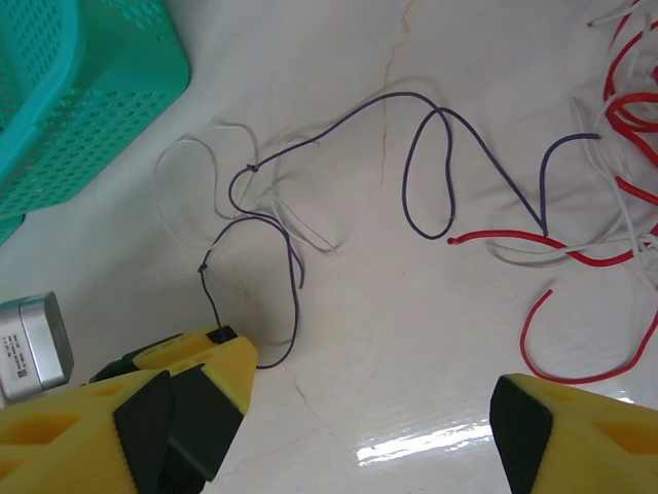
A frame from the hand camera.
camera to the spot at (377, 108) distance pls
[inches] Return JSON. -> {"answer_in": 9}
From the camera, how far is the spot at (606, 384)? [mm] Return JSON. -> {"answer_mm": 180}
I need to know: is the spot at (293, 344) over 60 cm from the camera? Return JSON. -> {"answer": false}
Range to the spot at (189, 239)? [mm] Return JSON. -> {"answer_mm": 300}
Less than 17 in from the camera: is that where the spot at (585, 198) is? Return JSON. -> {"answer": true}
